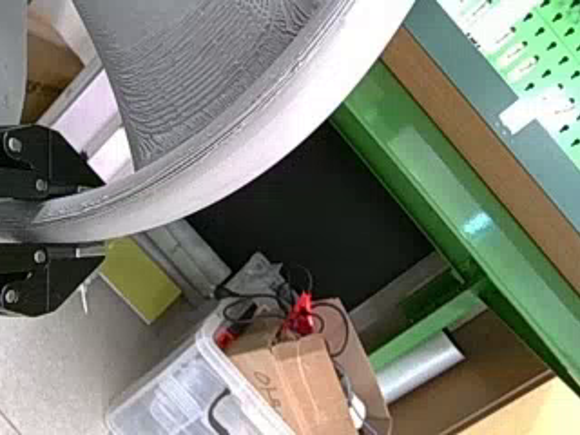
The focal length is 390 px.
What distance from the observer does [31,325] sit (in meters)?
0.756

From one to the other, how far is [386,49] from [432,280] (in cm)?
100.5

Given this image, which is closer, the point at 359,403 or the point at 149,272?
the point at 359,403

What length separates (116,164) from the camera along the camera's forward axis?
2.945 ft

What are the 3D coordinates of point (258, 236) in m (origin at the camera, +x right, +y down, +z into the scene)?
(-0.108, 0.064, 1.302)

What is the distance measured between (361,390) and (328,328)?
0.152 m

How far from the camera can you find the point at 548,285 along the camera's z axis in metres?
0.456

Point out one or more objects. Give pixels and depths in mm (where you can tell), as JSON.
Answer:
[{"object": "gray wheel", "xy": [240, 154]}, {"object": "plastic bin", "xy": [193, 381], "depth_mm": 702}]

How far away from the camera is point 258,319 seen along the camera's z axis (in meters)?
0.850

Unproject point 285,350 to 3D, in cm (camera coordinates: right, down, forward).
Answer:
(-0.9, 24.0, 70.3)

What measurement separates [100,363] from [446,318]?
84.7 cm

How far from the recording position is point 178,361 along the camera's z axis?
699 mm

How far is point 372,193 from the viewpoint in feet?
4.075

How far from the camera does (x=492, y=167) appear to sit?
1.292ft

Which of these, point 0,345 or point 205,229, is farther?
point 205,229

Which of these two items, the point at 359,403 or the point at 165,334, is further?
the point at 165,334

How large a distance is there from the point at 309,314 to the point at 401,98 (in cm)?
49.9

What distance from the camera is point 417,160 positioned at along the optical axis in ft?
1.478
